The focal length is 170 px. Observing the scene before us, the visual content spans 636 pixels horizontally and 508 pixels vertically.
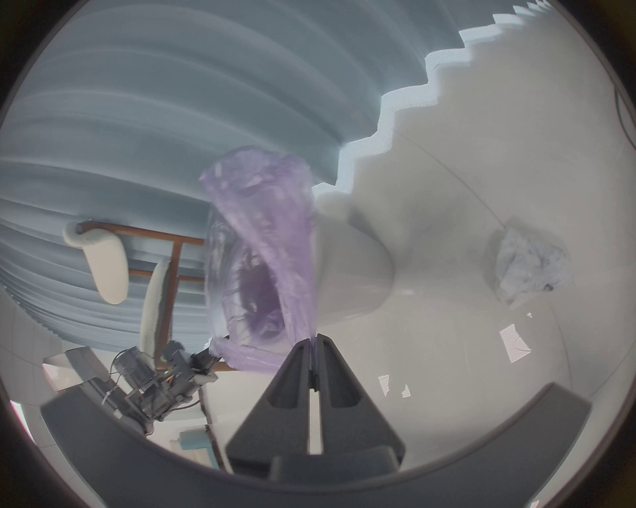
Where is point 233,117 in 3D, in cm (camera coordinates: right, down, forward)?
(-16.4, -27.1, 26.2)

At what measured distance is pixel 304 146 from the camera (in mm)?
375

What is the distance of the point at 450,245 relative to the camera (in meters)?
0.248

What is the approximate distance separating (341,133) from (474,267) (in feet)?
1.472

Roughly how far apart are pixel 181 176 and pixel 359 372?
64.3cm

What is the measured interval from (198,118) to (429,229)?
1.694 feet

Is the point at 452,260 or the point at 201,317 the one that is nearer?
the point at 452,260

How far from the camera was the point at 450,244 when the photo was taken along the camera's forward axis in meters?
0.251

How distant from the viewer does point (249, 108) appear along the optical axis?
276 mm

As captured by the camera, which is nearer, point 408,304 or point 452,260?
point 452,260

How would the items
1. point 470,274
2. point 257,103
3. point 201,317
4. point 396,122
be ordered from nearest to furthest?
point 470,274
point 257,103
point 396,122
point 201,317

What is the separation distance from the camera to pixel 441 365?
0.701 ft

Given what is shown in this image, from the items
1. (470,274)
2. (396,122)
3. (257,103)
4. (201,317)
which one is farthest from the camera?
(201,317)

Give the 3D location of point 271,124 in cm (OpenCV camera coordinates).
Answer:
(-9.8, -28.1, 31.2)

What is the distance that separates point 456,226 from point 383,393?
0.350 meters

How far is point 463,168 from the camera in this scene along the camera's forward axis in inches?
9.17

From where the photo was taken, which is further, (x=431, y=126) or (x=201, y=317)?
(x=201, y=317)

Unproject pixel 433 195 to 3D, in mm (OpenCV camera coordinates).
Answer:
(230, -115, 286)

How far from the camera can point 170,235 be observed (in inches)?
17.25

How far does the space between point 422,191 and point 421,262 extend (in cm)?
14.6

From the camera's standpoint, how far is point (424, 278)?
0.911 ft

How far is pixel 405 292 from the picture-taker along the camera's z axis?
0.992 feet

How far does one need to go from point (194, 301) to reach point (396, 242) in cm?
101.0
